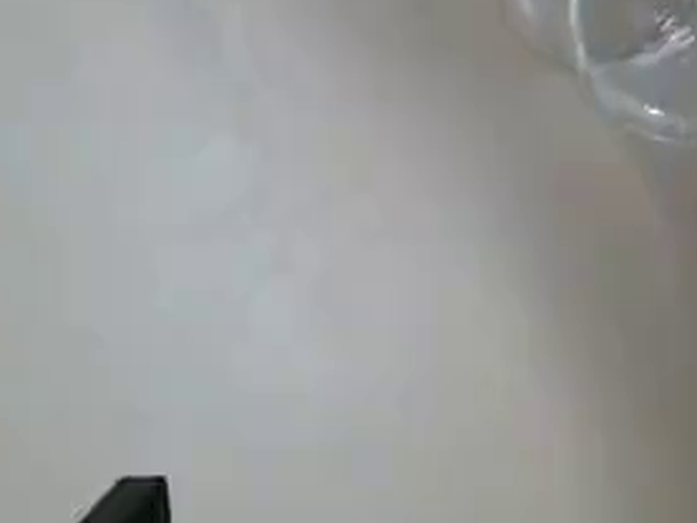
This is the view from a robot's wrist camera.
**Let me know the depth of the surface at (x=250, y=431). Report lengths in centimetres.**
~49.5 centimetres

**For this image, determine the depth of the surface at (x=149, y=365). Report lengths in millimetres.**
~480 millimetres

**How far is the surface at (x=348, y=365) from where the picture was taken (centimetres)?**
~48.3 centimetres

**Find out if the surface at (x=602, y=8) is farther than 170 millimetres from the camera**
yep

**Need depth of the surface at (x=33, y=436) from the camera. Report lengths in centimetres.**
~49.2 centimetres

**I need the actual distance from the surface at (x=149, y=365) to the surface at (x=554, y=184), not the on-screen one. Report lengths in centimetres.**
~20.6 centimetres

